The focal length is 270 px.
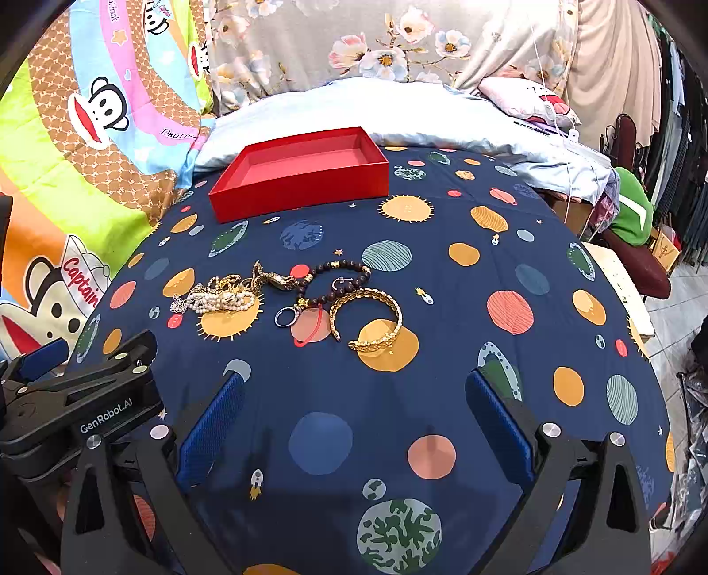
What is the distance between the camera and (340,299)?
23.3 centimetres

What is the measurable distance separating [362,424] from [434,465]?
54 mm

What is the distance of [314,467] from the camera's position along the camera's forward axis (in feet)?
0.48

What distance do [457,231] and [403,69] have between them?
116.2 cm

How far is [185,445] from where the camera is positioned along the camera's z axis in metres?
0.06

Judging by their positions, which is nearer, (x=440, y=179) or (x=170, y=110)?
(x=440, y=179)

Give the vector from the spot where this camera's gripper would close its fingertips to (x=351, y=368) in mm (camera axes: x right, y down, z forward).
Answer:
(-4, 14, 63)

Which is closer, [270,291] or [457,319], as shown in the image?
[457,319]

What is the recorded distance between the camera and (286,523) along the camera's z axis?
119 mm

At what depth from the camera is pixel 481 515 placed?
0.11m

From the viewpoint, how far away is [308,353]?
7.94 inches

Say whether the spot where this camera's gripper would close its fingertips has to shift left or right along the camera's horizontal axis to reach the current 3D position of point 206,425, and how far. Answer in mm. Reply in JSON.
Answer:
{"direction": "left", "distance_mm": 51}

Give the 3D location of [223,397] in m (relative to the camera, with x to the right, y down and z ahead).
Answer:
(-0.049, 0.037, 0.089)

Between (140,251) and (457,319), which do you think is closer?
(457,319)

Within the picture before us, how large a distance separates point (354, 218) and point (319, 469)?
26.7 centimetres

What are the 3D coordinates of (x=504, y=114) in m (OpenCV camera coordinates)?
(0.583, -0.717, 0.779)

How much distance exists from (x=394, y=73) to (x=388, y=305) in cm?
127.2

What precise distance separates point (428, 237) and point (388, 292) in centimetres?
9.3

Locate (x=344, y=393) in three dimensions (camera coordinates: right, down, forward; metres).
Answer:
(-0.008, 0.065, 0.179)

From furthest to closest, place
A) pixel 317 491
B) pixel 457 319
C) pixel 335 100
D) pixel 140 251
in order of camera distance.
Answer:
pixel 335 100, pixel 140 251, pixel 457 319, pixel 317 491

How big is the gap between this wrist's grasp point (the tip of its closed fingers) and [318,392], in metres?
0.07

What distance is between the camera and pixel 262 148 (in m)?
0.47

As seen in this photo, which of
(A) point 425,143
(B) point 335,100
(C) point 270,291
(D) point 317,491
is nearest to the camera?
(D) point 317,491

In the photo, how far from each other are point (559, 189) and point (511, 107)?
0.55 m

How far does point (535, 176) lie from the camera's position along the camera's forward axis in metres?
0.50

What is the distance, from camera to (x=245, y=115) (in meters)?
0.81

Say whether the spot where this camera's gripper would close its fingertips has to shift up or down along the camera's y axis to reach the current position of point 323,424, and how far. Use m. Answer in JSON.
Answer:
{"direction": "down", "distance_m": 0.046}
